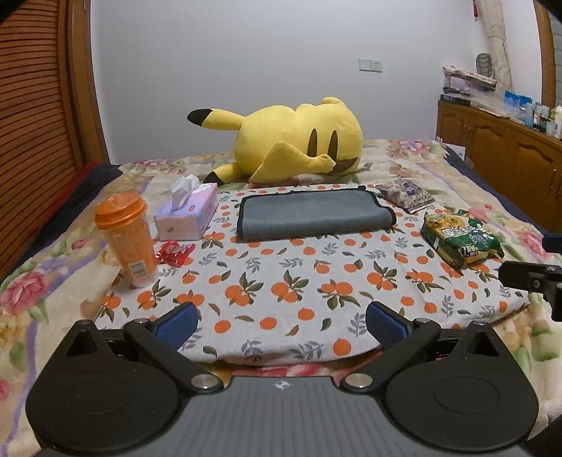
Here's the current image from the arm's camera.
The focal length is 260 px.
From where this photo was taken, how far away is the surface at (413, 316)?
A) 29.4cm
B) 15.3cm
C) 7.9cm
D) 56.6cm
A)
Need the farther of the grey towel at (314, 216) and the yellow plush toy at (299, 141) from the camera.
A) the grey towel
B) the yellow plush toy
B)
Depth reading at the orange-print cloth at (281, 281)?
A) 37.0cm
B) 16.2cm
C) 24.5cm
A)
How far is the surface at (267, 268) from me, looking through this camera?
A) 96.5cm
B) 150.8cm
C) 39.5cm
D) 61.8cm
C)
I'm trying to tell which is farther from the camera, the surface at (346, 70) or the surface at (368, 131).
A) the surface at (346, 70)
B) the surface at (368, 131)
B)
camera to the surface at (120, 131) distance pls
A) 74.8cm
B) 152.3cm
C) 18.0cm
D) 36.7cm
B)
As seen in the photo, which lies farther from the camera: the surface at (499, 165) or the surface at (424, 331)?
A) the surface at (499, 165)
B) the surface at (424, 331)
A)
